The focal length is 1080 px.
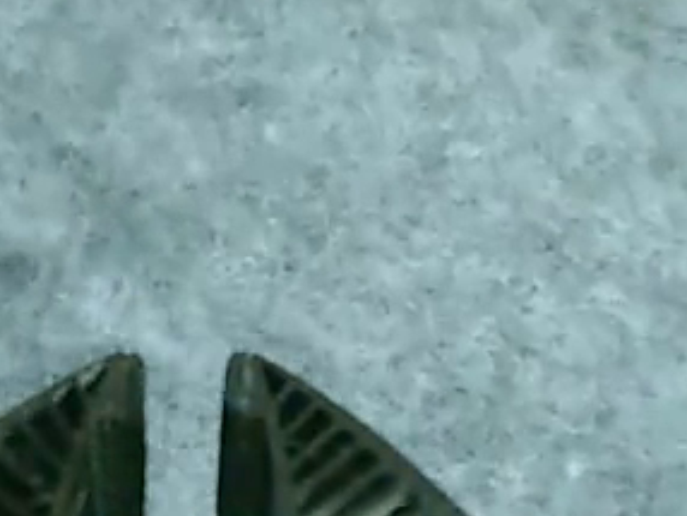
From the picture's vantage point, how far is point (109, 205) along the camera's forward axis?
152mm

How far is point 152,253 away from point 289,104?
32mm

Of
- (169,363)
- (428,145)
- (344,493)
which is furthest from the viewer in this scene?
(428,145)

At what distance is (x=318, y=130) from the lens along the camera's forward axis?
0.166 meters

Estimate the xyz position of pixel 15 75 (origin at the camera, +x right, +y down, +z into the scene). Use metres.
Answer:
(-0.047, -0.026, 0.150)

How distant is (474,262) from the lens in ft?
0.560

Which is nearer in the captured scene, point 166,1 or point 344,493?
point 344,493

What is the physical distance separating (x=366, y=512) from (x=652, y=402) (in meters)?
0.087

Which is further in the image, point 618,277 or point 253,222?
point 618,277

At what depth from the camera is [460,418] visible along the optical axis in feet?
0.541

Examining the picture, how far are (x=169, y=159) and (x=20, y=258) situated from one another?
2.6 cm

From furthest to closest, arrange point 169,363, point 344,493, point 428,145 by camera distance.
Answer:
point 428,145
point 169,363
point 344,493

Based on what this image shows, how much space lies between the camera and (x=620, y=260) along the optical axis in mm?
180

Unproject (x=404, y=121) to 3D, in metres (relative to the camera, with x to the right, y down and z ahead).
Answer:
(0.010, -0.022, 0.172)

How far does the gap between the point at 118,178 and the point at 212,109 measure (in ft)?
0.060

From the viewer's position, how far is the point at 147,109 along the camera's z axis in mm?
157

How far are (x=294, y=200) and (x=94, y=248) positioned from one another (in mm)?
31

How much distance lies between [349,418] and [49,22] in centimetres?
7.7

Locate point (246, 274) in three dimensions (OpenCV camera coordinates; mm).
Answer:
(-14, 2, 157)

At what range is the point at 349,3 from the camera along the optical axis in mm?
172

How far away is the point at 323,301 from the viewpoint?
6.32 inches

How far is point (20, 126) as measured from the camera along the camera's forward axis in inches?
5.88

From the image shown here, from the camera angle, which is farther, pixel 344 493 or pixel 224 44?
pixel 224 44
